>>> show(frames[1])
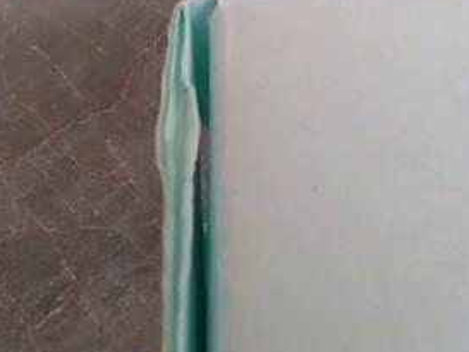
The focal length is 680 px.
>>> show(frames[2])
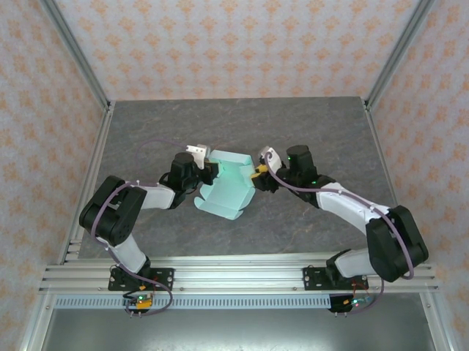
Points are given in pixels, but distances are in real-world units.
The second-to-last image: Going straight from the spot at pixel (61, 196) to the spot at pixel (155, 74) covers 2.2 inches.
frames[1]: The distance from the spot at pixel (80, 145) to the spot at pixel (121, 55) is 1.5 inches.
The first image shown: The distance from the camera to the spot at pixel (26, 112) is 7.4 inches.
